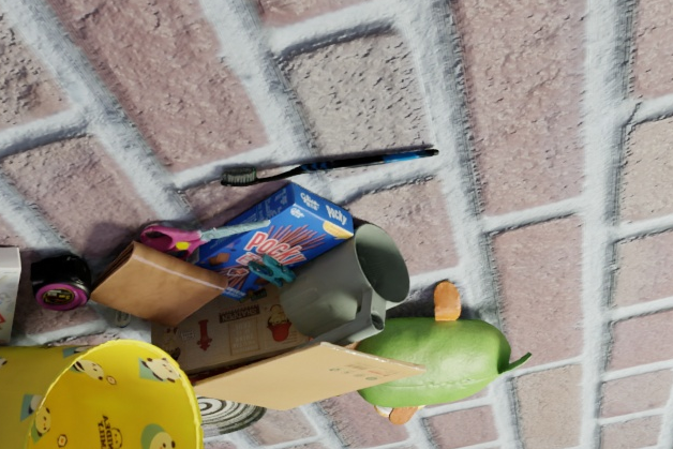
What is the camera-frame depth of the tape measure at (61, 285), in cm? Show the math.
Edge pixels: (30, 282), (92, 282)
Real size across the view ≈ 5.9 cm
Apparent size = 92 - 30 = 62 px
Focal length ≈ 980 px
Depth = focal length * real size / apparent size = 980 * 5.9 / 62 = 93.3 cm
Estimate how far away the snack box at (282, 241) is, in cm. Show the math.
Edge pixels: (189, 258), (352, 218)
Real size across the view ≈ 16.0 cm
Apparent size = sqrt((352 - 189)^2 + (258 - 218)^2) = 168 px
Depth = focal length * real size / apparent size = 980 * 16.0 / 168 = 93.3 cm
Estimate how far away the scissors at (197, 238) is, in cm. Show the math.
Edge pixels: (141, 230), (267, 226)
Real size across the view ≈ 11.5 cm
Apparent size = sqrt((267 - 141)^2 + (230 - 226)^2) = 126 px
Depth = focal length * real size / apparent size = 980 * 11.5 / 126 = 89.4 cm
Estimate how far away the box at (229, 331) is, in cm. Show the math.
Edge pixels: (150, 342), (280, 302)
Real size across the view ≈ 14.4 cm
Apparent size = sqrt((280 - 150)^2 + (342 - 302)^2) = 136 px
Depth = focal length * real size / apparent size = 980 * 14.4 / 136 = 103.8 cm
